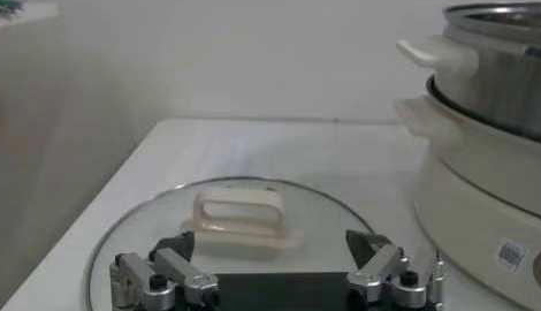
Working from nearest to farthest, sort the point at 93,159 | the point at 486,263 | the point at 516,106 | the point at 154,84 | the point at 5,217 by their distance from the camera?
the point at 516,106 < the point at 486,263 < the point at 154,84 < the point at 93,159 < the point at 5,217

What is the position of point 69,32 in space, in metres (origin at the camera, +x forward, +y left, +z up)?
(0.647, 0.357, 0.217)

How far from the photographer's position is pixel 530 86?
266 millimetres

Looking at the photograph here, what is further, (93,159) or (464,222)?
(93,159)

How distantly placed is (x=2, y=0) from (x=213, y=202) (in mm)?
388

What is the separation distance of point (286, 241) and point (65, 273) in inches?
8.18

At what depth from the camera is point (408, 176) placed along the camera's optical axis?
0.516 m

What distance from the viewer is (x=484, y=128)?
296 millimetres

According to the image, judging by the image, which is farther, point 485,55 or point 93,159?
point 93,159

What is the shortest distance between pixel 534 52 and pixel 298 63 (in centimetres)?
42.5

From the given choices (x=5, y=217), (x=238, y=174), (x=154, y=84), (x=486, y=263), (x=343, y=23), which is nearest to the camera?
(x=486, y=263)

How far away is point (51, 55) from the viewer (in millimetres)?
666

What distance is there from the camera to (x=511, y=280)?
0.309 metres

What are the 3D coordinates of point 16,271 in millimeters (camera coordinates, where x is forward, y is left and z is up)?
(896, 624, -284)

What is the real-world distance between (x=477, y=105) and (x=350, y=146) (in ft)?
0.965

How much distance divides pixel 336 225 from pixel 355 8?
1.231ft

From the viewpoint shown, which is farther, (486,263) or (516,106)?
(486,263)

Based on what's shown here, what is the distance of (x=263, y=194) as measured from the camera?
1.121 feet

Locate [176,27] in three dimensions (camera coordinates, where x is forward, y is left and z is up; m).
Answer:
(0.636, 0.161, 0.220)

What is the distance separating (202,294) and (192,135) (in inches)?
19.47

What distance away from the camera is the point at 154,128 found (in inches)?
25.79

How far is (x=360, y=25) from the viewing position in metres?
0.621

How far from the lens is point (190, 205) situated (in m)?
0.437
